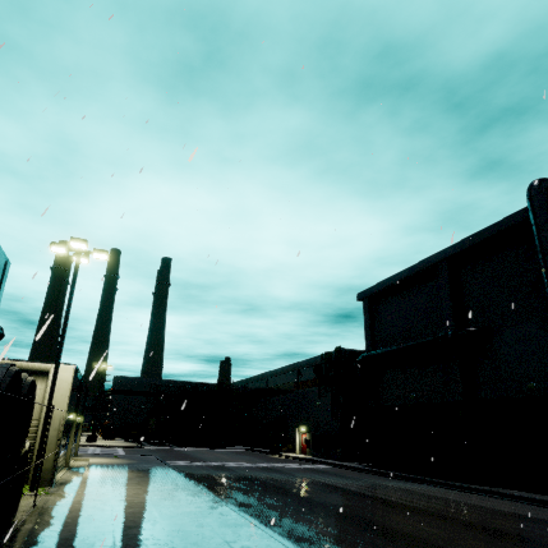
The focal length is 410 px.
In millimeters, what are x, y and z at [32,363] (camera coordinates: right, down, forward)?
(-10877, 4061, 17538)

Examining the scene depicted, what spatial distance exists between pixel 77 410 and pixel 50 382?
810cm

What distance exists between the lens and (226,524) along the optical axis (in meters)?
11.1

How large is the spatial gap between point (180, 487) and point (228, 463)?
18.5 meters

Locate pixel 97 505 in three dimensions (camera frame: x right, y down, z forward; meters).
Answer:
(-5.69, 7.45, 12.59)

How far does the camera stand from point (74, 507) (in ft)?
39.4

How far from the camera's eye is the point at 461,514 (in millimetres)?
16498

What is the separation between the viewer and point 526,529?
14.3 metres

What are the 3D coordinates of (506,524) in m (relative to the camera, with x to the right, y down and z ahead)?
(8.20, 8.95, 14.98)

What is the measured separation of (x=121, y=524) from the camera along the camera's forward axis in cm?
1037

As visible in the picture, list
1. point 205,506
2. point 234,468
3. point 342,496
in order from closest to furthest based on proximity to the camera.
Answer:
point 205,506 < point 342,496 < point 234,468

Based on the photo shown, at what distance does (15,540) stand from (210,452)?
137 ft

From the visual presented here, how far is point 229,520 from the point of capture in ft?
38.0

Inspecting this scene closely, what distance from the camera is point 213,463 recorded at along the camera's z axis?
3384cm

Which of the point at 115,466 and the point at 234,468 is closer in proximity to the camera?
the point at 115,466

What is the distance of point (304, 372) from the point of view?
166 ft

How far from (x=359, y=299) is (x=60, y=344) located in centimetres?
2978

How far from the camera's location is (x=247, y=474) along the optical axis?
86.8 ft

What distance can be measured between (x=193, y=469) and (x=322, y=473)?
31.1 feet

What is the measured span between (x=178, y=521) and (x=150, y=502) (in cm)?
310

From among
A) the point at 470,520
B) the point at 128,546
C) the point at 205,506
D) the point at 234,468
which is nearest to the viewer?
the point at 128,546

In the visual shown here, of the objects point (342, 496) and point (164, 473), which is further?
point (164, 473)

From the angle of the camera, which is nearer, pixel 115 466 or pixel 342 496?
pixel 342 496
